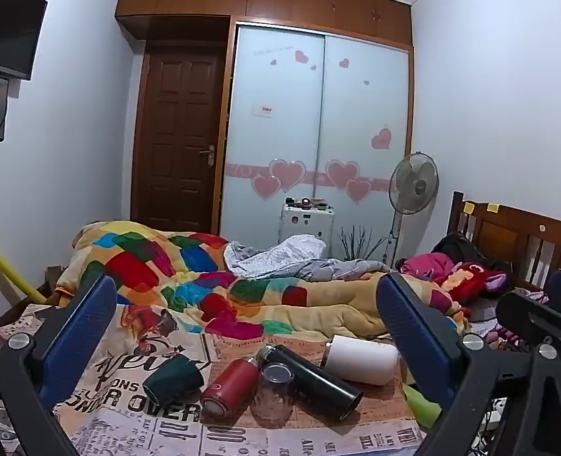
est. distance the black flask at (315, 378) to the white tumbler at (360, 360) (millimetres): 96
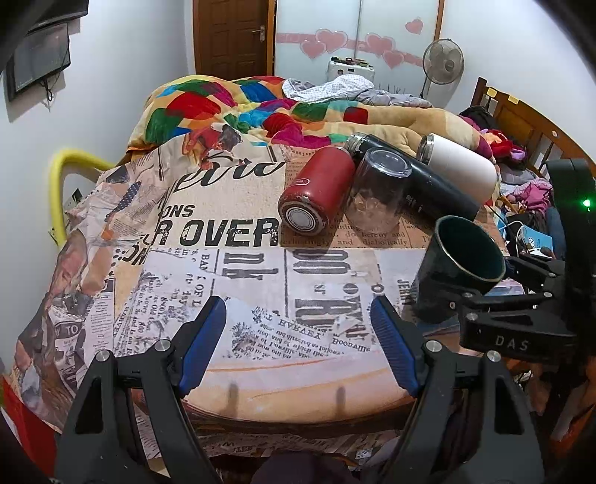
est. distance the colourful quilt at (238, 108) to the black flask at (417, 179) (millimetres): 735
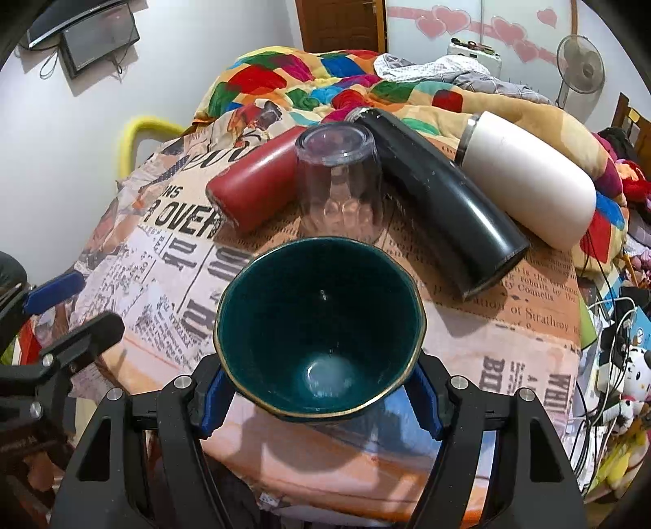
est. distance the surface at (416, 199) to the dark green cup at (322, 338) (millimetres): 114
